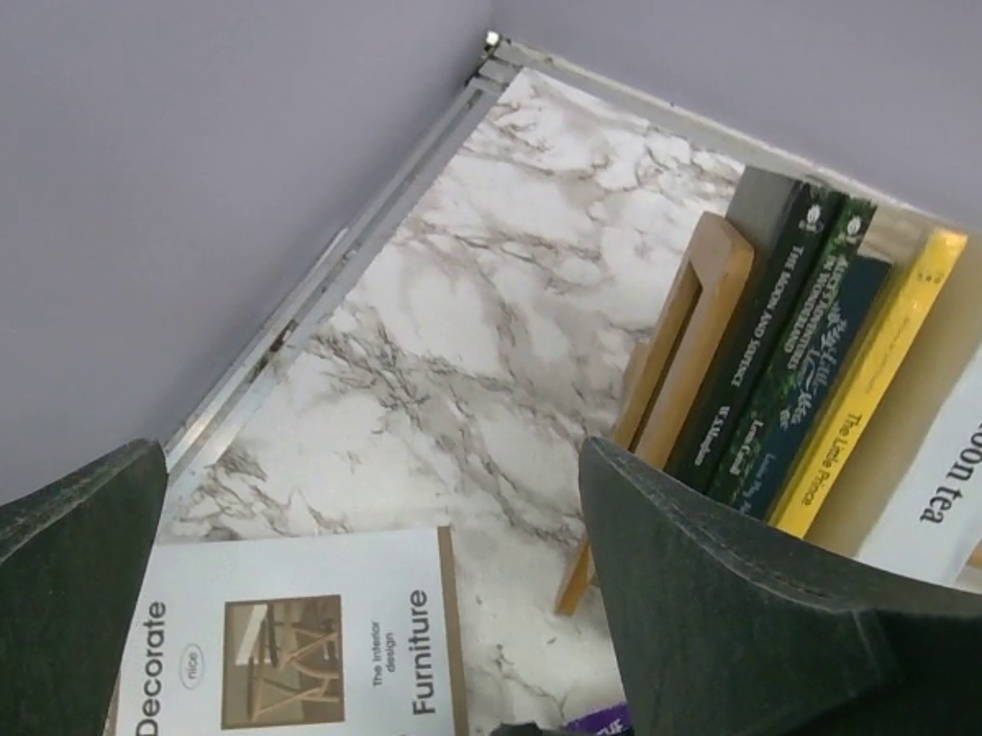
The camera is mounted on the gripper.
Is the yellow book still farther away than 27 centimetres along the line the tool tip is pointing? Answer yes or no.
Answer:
No.
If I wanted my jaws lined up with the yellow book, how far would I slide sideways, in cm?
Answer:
22.1 right
